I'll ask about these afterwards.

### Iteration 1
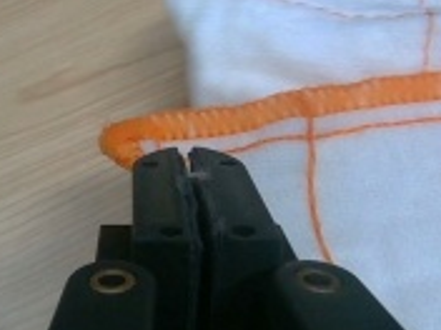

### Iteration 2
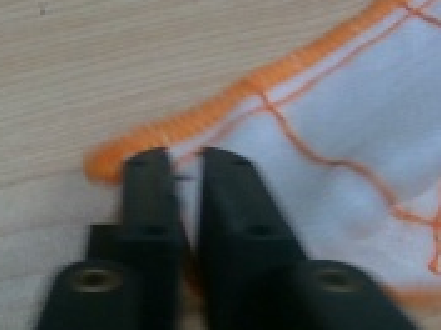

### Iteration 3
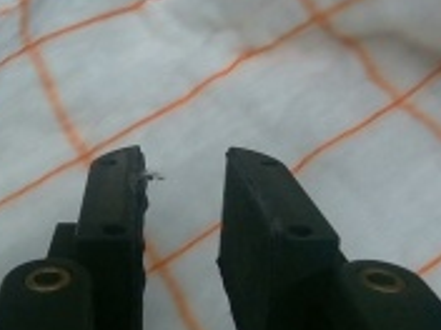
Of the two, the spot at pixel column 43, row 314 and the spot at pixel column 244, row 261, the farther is the spot at pixel column 244, row 261.
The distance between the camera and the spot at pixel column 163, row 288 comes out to 15.0 cm.
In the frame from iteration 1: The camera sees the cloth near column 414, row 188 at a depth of 11.5 cm.
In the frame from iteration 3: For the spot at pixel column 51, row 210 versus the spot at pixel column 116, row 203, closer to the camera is the spot at pixel column 116, row 203.
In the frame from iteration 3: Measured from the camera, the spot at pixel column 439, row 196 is 17.0 cm away.
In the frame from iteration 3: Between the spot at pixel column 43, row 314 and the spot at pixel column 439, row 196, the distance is 13.7 cm.
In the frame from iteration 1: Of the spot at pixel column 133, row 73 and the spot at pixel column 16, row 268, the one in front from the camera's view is the spot at pixel column 16, row 268.
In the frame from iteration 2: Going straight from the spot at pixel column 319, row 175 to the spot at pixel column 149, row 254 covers 6.6 cm.
